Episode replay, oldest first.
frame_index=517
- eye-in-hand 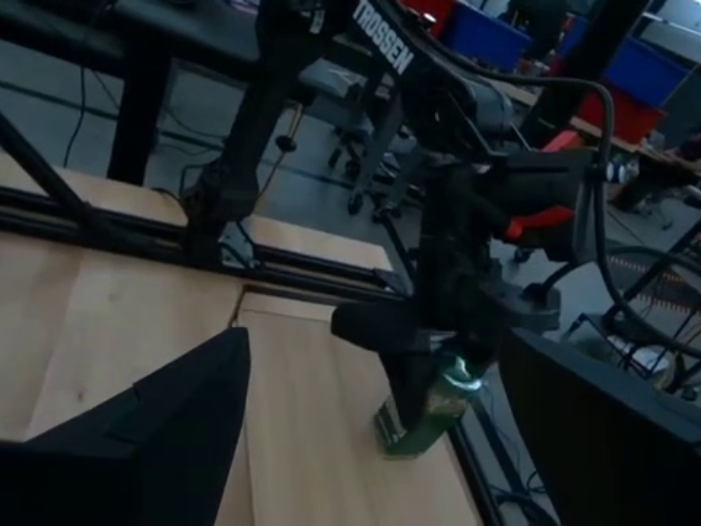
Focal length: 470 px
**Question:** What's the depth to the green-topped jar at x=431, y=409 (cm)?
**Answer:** 39.2 cm

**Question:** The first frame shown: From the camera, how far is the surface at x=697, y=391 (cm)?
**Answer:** 262.8 cm

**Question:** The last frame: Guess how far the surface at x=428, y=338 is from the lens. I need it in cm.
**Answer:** 36.8 cm

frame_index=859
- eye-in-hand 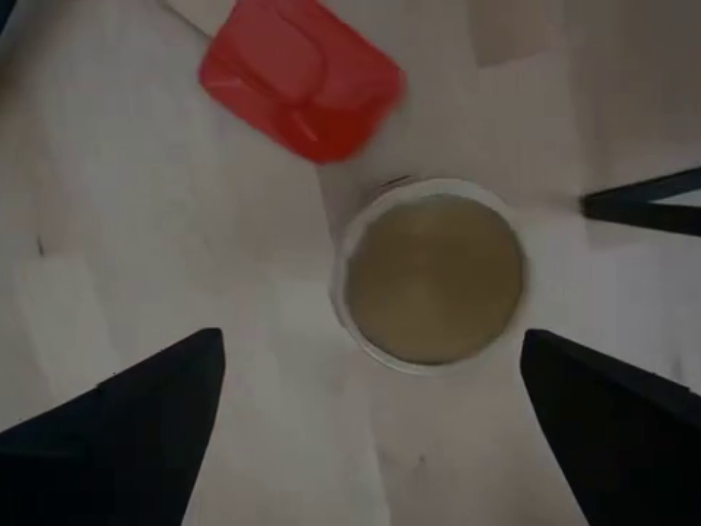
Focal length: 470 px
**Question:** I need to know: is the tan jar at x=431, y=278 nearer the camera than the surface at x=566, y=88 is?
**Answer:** yes

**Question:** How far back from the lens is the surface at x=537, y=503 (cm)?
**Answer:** 28.9 cm

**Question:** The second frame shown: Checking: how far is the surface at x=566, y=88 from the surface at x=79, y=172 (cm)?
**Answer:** 25.2 cm

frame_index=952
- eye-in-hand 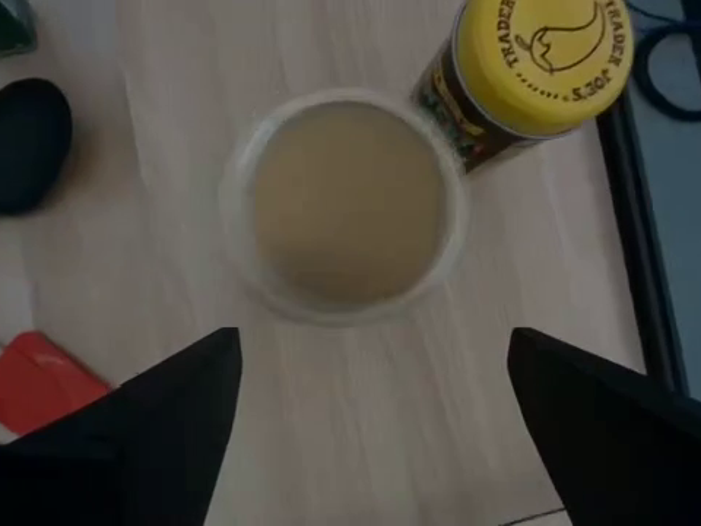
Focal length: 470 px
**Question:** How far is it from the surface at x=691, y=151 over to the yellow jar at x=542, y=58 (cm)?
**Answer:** 147.6 cm

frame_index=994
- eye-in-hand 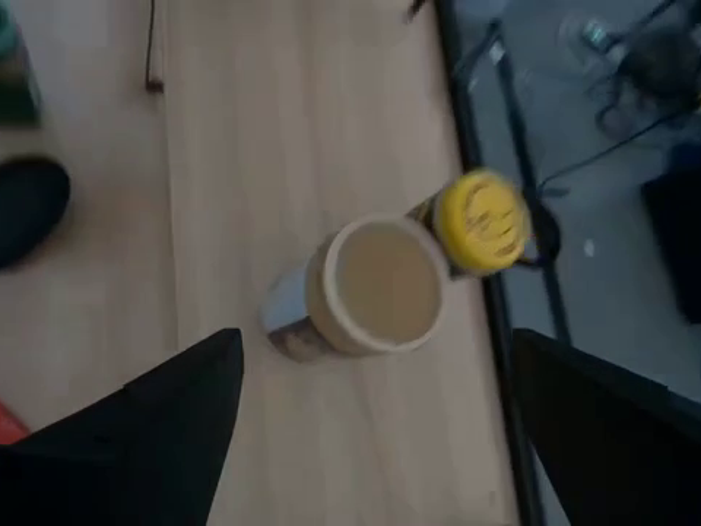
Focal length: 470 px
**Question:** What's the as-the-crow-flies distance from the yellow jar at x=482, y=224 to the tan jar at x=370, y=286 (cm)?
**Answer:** 7.1 cm

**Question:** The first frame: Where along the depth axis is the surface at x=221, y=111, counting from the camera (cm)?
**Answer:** 302.5 cm

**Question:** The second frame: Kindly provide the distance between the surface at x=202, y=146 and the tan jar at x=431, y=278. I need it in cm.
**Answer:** 15.4 cm

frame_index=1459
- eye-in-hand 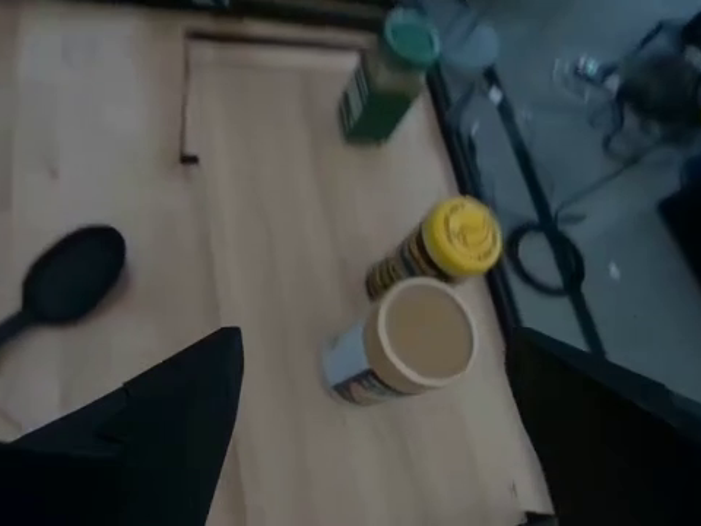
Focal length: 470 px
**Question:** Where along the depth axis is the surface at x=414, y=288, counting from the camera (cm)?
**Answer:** 26.1 cm

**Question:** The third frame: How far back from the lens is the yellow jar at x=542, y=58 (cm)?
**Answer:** 13.1 cm

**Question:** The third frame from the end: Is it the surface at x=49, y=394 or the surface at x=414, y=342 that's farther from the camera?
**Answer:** the surface at x=49, y=394

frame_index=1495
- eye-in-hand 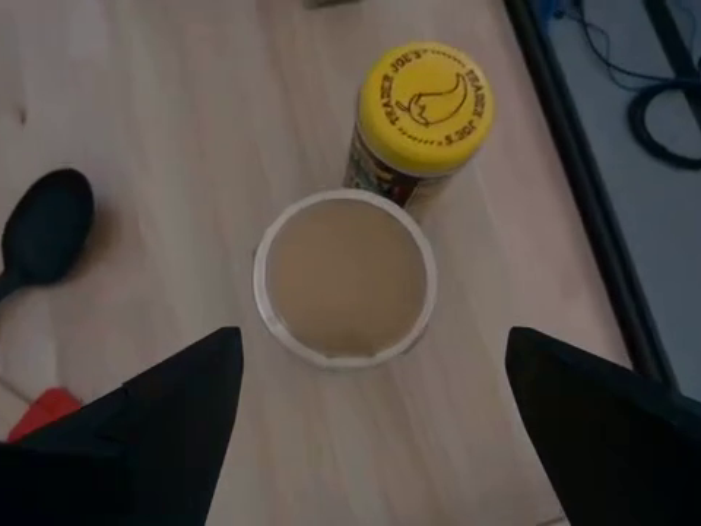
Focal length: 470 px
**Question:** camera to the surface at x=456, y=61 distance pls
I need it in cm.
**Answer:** 17.6 cm

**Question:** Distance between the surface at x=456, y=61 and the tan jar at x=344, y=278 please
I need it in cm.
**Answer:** 9.0 cm

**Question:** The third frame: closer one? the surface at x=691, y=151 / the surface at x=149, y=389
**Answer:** the surface at x=149, y=389

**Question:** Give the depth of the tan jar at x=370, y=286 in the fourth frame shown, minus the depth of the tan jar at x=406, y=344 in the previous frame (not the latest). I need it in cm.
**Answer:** -5.0 cm

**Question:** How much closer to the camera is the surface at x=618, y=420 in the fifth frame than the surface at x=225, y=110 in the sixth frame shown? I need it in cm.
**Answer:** 21.0 cm

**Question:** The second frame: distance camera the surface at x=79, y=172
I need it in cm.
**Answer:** 24.2 cm

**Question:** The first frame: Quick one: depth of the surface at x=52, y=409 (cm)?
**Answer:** 46.8 cm

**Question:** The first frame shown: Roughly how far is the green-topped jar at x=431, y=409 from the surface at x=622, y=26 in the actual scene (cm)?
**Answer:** 169.2 cm

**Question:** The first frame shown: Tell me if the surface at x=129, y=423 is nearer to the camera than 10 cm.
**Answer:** yes

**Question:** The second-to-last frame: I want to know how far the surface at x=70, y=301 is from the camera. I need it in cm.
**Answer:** 41.6 cm

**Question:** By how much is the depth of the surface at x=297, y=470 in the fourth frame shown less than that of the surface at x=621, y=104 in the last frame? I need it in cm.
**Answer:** 107.6 cm

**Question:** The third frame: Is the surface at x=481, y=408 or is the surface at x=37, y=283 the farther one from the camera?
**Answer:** the surface at x=37, y=283

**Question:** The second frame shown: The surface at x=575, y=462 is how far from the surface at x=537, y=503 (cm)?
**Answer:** 23.8 cm

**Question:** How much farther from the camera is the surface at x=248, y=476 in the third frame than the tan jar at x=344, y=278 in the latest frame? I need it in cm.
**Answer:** 5.9 cm

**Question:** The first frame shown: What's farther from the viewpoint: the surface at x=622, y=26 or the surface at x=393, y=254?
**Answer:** the surface at x=393, y=254

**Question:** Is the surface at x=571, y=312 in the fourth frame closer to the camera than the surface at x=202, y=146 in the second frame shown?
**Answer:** no

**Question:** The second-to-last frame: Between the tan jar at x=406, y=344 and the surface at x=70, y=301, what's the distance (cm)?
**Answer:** 32.7 cm

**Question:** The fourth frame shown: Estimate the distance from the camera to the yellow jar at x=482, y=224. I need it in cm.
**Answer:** 23.4 cm

